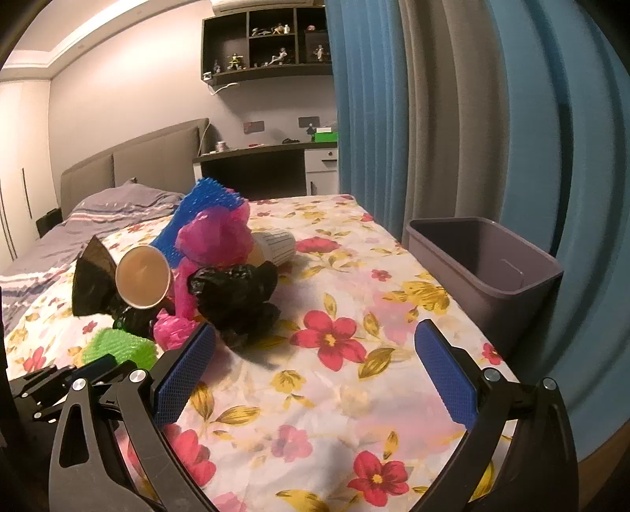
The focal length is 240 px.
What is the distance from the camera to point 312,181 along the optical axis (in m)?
1.467

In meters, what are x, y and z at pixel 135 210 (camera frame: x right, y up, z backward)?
(-1.199, 0.316, -1.301)

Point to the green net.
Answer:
[118,349]

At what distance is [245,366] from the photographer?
19.8 centimetres

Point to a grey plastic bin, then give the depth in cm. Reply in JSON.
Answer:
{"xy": [483, 268], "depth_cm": 43.1}

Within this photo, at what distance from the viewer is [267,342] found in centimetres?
22.5

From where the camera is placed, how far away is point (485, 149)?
0.363m

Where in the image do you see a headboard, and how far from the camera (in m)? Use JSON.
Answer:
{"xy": [133, 165], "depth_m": 1.468}

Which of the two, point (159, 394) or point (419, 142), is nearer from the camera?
point (159, 394)

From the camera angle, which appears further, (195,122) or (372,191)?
(195,122)

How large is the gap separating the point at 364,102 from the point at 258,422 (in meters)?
1.058

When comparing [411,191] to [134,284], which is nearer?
[134,284]

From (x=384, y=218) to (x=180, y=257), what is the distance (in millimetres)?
693

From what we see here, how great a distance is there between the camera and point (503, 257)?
1.232ft

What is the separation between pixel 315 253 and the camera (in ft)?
1.284

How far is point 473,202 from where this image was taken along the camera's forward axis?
0.429 m

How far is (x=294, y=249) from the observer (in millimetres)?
355

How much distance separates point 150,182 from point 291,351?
1.909 meters

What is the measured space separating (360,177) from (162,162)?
1482 millimetres

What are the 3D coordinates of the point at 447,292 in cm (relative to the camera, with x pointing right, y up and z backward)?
(17.5, -4.5, -28.1)
